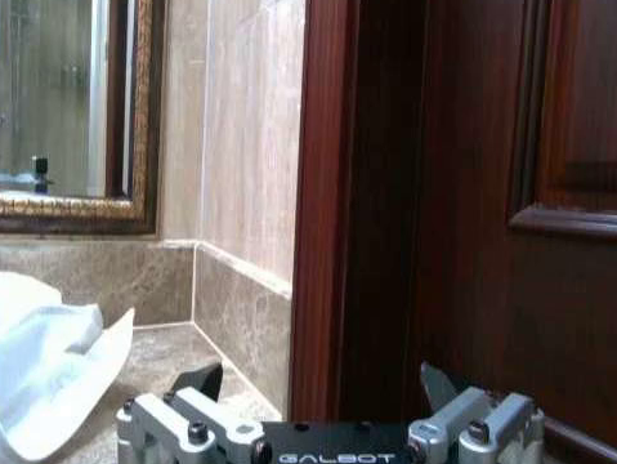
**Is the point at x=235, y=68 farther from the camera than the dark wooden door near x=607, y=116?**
yes

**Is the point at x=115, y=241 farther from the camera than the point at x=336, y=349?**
yes

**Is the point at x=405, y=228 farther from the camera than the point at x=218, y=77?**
no

